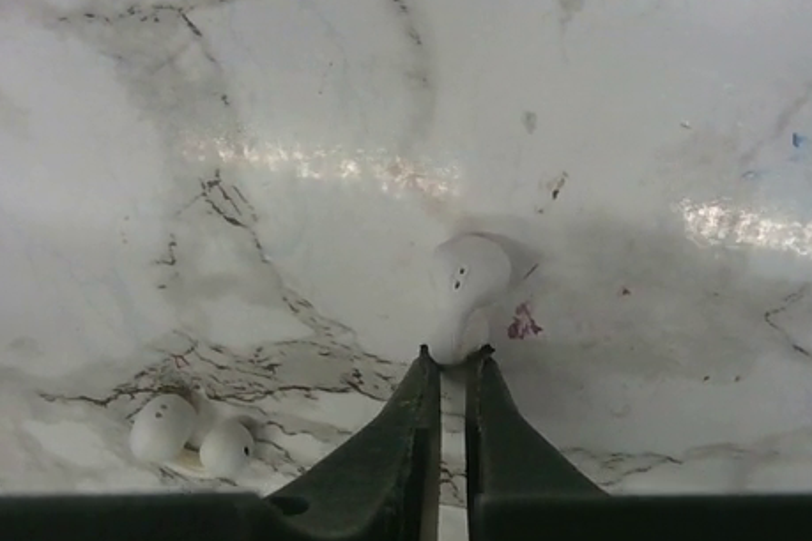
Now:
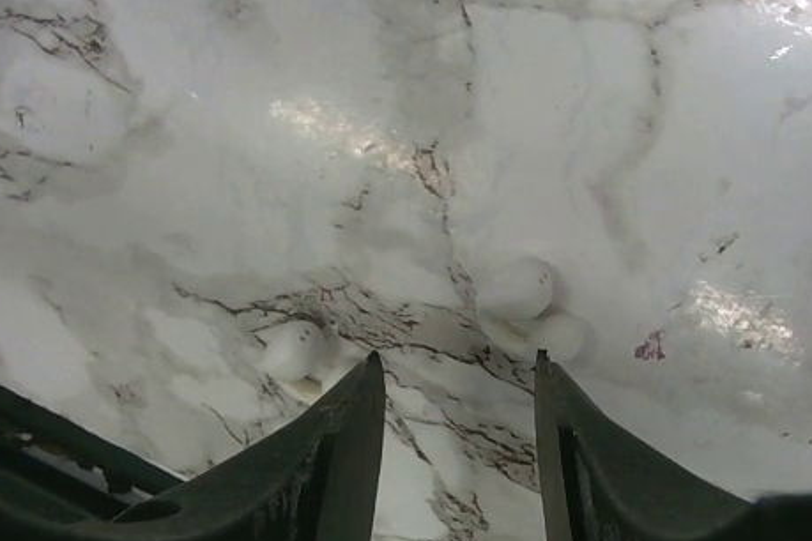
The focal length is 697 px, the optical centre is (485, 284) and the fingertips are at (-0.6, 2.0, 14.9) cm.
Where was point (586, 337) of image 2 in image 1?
[451, 331]
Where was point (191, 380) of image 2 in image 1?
[94, 482]
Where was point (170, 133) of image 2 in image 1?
out of view
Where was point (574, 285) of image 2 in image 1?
[414, 280]
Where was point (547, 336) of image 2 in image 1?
[411, 342]
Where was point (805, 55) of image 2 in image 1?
out of view
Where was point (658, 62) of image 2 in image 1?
[406, 7]
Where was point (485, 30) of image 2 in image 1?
[217, 34]
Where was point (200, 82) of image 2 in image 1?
out of view
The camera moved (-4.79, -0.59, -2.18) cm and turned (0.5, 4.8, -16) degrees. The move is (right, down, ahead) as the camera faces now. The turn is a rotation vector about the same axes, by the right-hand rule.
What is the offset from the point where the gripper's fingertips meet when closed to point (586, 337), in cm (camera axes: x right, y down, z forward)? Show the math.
Same point in image 1: (451, 331)
Lens distortion: small
Corrected for the turn = (451, 331) rotated by (-0.5, -4.8, 16) degrees = (380, 318)
Disparity in x = 380 − 586 = -206 px
Pixels from centre = 380 − 485 = -105 px
Depth = (focal length × move right − pixels from centre × move ahead) ÷ disparity = (697 × (-4.79) − (-105) × (-2.18)) ÷ (-206) = (-3338.63 − 228.9) ÷ (-206) = -3567.53 ÷ (-206) = 17.3 cm
Right of the camera = (x − centre x) × depth ÷ focal length = (586 − 485) × 17.3 ÷ 697 = 2.5 cm
Down from the camera = (y − centre y) × depth ÷ focal length = (337 − 284) × 17.3 ÷ 697 = 1.3 cm
From the fingertips = (right, down, depth) − fingertips = (2.5, 1.3, 17.3) − (-0.6, 2.0, 14.9) = (3.1, -0.7, 2.4) cm
Is that point where the fingertips would close? no
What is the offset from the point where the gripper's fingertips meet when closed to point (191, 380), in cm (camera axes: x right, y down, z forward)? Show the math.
Same point in image 1: (94, 482)
Lens distortion: small
Corrected for the turn = (94, 482) rotated by (-0.5, -4.8, 16) degrees = (-31, 369)
Disparity in x = -31 − 191 = -222 px
Pixels from centre = -31 − 485 = -516 px
Depth = (focal length × move right − pixels from centre × move ahead) ÷ disparity = (697 × (-4.79) − (-516) × (-2.18)) ÷ (-222) = (-3338.63 − 1124.88) ÷ (-222) = -4463.51 ÷ (-222) = 20.1 cm
Right of the camera = (x − centre x) × depth ÷ focal length = (191 − 485) × 20.1 ÷ 697 = -8.5 cm
Down from the camera = (y − centre y) × depth ÷ focal length = (380 − 284) × 20.1 ÷ 697 = 2.8 cm
From the fingertips = (right, down, depth) − fingertips = (-8.5, 2.8, 20.1) − (-0.6, 2.0, 14.9) = (-7.9, 0.8, 5.2) cm
Is that point where the fingertips would close? no
